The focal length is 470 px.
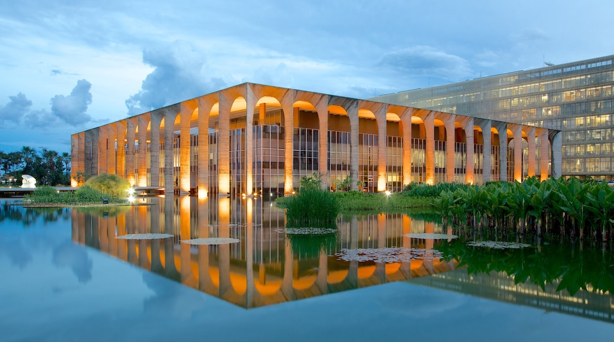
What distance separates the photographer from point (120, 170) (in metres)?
68.9

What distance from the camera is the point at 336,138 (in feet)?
183

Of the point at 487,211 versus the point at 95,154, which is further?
the point at 95,154

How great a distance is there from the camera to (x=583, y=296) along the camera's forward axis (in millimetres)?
7023

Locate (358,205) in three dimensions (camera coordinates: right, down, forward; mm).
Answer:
(2844, 1902, 25891)

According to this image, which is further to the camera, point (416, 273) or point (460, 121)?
point (460, 121)

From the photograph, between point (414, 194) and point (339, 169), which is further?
point (339, 169)

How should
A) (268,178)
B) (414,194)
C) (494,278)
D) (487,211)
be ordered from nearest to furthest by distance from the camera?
(494,278)
(487,211)
(414,194)
(268,178)

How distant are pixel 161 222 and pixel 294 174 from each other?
1315 inches

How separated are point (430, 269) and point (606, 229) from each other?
756 centimetres

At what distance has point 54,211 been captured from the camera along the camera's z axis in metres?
24.1

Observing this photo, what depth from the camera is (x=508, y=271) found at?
8.84 meters

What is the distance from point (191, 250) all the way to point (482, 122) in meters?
64.3

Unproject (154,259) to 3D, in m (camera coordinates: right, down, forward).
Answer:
(-3.18, 1.85, 9.81)

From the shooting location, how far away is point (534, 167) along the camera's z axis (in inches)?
3002

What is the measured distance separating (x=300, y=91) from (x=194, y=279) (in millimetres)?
39916

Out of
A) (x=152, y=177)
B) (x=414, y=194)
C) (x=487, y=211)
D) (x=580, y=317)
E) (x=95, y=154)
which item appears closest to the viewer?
(x=580, y=317)

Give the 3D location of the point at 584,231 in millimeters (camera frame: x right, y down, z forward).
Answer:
(8220, 1791, 13914)

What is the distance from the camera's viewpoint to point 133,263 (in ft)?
30.8

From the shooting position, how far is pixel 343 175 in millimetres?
56250

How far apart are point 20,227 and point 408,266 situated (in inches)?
554

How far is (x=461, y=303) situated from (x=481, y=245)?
5.89 m

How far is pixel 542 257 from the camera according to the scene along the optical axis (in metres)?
10.4
